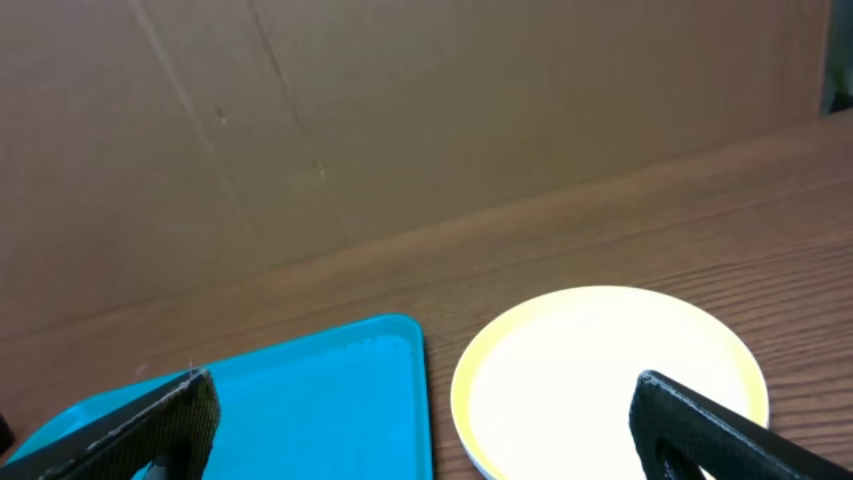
Query: To get my fingers lined up with the light blue plate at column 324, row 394, which way and how far do I move sideways in millimeters? No need to be exact. Return JSON. Use signs: + is right.
Result: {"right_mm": -87}
Query: How deep is the light blue plate relative to the fingertips, in the gripper's pointing direction in millimeters? No need to be exact. Return JSON.
Result: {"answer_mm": 214}
